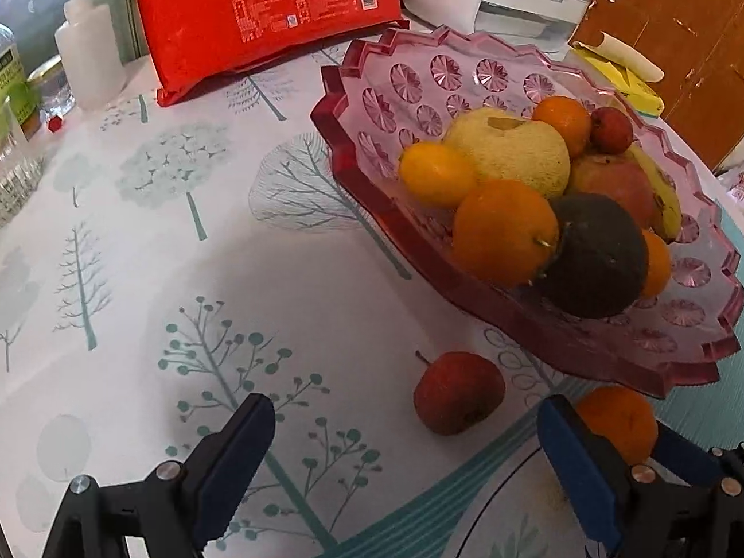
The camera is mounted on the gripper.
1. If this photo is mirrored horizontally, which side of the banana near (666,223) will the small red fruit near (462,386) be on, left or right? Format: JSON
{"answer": "right"}
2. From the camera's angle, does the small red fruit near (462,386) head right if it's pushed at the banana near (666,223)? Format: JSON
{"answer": "yes"}
